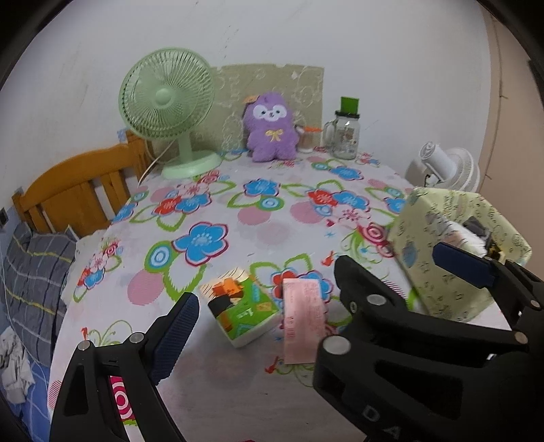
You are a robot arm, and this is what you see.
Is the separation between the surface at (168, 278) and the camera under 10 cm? No.
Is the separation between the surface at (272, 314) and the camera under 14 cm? No.
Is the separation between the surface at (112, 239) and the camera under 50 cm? Yes.
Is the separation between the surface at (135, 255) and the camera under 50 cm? Yes.
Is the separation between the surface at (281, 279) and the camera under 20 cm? No.
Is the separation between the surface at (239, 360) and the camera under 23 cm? Yes.
